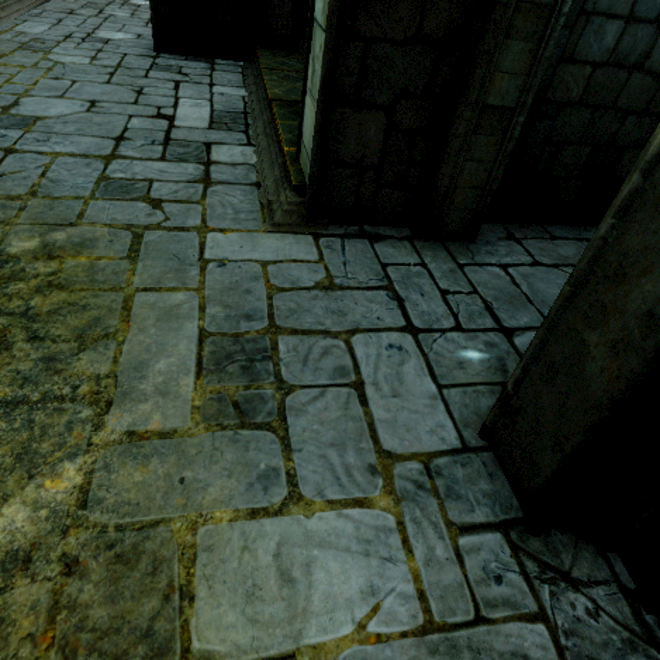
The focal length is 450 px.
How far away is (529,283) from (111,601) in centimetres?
354

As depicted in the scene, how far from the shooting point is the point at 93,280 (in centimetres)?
304

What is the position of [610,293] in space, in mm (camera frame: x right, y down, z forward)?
(1048, -141, 1678)

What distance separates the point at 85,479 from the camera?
206 centimetres

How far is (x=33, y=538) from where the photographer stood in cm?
185

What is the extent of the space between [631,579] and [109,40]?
10.2 meters

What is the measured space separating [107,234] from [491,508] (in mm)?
3233

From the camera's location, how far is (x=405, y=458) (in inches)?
93.5

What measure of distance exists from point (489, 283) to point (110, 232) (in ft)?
10.1

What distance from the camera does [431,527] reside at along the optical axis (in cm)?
212

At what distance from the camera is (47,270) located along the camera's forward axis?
305 cm

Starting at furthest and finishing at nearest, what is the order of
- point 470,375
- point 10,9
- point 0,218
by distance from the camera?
point 10,9
point 0,218
point 470,375

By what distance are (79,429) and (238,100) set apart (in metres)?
5.65

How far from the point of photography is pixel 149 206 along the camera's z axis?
12.7 ft

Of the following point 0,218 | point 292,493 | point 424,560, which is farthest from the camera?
point 0,218

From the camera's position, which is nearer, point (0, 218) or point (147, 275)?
point (147, 275)

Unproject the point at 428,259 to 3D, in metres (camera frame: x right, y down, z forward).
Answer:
(0.86, -0.62, 3.86)

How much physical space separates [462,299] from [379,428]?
1.48 meters

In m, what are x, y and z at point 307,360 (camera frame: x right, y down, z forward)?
(-0.13, 0.18, 2.78)

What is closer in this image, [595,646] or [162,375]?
[595,646]

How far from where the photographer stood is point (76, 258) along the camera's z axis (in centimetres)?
320

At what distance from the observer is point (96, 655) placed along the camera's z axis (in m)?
1.61

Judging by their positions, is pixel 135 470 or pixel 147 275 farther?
pixel 147 275
